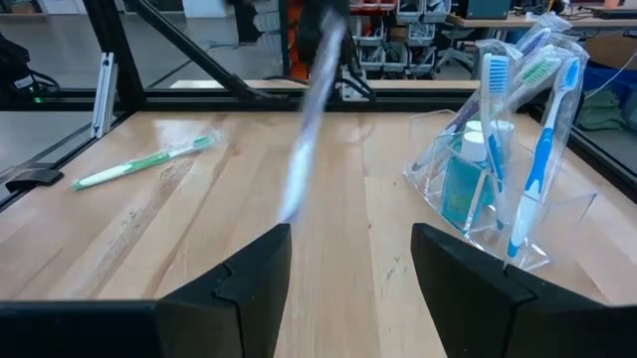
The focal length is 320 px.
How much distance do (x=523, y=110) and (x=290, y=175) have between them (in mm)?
442

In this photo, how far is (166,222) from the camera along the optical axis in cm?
34.9

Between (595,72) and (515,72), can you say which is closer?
(515,72)

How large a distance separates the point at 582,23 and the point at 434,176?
2.171 meters

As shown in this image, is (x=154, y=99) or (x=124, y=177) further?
(x=154, y=99)

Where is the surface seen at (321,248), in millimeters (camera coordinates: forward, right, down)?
(315, 2, 67)

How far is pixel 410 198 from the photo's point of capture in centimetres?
37.5

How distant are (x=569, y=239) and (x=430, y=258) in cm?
31.4

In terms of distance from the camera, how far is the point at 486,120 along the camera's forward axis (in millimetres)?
259

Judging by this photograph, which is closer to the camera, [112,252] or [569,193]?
[112,252]

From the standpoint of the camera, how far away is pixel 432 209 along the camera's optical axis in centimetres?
35.9

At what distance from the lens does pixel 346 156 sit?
0.458 metres

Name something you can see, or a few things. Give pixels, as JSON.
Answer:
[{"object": "clear plastic holder", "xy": [497, 160]}, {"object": "held toothbrush", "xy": [310, 130]}]

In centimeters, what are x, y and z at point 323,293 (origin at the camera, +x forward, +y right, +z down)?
(27.2, 0.4, 9.6)

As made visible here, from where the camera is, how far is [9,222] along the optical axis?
1.158ft

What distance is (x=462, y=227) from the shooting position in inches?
12.84

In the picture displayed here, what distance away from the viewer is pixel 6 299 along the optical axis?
0.271 meters

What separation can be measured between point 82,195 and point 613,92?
3.360m
